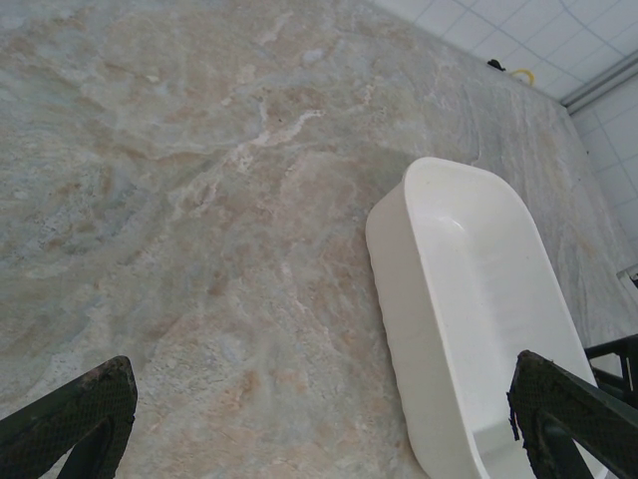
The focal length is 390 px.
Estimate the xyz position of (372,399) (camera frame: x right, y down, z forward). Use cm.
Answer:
(3.8, 11.0, 27.0)

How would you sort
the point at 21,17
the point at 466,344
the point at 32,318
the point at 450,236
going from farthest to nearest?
the point at 450,236 → the point at 466,344 → the point at 21,17 → the point at 32,318

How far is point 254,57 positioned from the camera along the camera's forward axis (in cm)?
34.1

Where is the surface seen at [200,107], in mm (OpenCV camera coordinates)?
(-87, -100, 289)

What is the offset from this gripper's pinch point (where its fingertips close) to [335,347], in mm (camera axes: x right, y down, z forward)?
(11, 41, 175)

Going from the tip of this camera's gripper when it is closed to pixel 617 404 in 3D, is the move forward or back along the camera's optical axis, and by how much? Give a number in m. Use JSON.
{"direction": "back", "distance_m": 0.029}

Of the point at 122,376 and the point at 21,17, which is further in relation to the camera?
the point at 21,17

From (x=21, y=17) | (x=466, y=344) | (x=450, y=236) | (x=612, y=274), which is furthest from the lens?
(x=612, y=274)

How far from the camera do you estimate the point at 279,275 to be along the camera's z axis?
0.270 metres

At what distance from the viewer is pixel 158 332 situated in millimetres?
215

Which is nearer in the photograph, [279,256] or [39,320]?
[39,320]

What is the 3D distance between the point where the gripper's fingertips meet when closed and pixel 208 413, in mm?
146

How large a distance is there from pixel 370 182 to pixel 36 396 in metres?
0.282

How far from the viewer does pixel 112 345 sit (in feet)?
0.658

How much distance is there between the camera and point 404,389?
26.8 cm

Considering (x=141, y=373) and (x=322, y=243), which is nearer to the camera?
(x=141, y=373)

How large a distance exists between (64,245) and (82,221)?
0.67 inches

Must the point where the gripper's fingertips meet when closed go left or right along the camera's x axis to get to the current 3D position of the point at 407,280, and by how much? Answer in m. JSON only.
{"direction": "right", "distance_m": 0.059}

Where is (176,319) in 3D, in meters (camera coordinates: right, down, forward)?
(-0.081, 0.045, 0.223)

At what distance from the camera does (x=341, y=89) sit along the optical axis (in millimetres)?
389

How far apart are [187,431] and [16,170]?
0.549 ft

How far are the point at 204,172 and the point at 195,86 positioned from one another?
7.5 centimetres

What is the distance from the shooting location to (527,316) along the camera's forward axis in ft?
1.133

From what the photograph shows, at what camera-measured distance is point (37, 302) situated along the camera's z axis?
191mm

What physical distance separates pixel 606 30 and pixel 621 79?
0.416 feet

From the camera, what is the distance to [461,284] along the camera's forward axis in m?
0.366

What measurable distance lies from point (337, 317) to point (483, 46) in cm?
58.1
